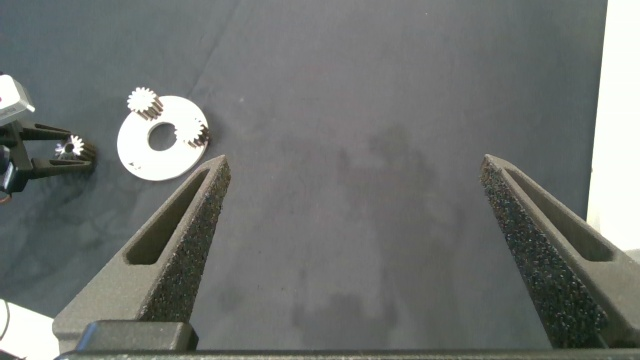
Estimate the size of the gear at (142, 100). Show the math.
True size: about 4.9 cm
Opposite edges: (131, 94), (160, 112)
Size in pixels = sqrt((160 - 131)^2 + (112 - 94)^2) = 34 px
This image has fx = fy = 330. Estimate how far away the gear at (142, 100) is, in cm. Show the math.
Depth = focal length * true size / size in pixels = 330 * 4.9 / 34 = 47.6 cm
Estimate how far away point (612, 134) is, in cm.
46.8
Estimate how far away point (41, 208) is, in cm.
47.6
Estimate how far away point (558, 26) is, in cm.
53.5
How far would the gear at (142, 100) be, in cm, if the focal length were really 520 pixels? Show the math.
Depth = focal length * true size / size in pixels = 520 * 4.9 / 34 = 74.9 cm
